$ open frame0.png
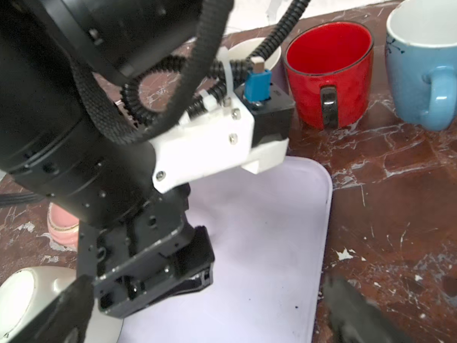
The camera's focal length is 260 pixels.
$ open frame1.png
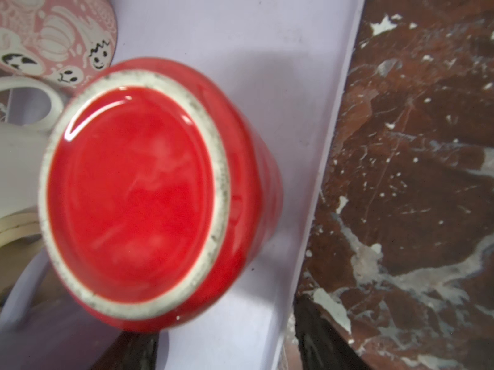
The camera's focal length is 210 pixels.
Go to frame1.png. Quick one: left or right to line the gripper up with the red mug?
left
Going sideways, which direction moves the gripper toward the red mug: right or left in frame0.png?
right
